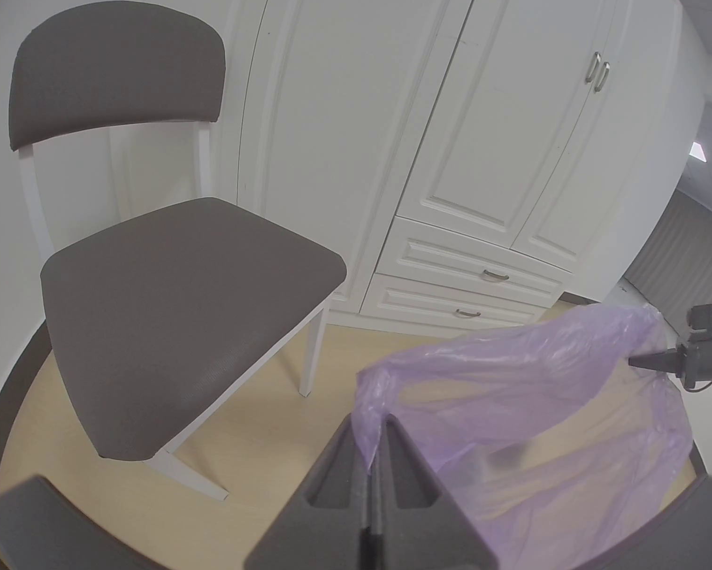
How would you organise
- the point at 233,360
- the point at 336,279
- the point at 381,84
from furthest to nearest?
the point at 381,84 → the point at 336,279 → the point at 233,360

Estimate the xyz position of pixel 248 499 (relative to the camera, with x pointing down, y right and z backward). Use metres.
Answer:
(0.458, -0.238, -0.389)

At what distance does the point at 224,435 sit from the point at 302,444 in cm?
19.1

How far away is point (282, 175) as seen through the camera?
535 mm

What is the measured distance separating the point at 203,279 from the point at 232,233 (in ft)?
0.401

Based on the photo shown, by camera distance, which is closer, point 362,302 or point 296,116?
point 296,116

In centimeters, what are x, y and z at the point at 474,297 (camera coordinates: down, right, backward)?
(4.3, 41.8, -80.0)

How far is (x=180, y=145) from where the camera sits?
45.1cm

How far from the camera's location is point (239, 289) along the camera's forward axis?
277 millimetres

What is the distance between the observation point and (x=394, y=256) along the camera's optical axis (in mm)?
683

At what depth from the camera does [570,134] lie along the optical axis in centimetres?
45.0

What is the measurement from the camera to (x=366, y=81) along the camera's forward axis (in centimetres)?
41.4

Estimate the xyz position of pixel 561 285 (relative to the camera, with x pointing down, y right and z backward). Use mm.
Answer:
(-1, 823, -784)

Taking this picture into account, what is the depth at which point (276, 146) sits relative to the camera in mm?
491

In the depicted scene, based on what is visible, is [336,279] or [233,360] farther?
[336,279]

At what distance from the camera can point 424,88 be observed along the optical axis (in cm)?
42.0

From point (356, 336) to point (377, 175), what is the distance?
539 mm

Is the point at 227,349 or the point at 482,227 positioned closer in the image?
the point at 227,349

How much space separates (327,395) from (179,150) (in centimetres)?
74.0

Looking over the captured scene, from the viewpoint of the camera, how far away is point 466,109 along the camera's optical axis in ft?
1.458

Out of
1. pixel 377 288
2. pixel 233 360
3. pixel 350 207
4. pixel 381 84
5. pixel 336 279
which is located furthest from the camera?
pixel 377 288

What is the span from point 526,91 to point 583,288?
198.1cm

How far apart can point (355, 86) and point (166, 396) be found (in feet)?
1.920
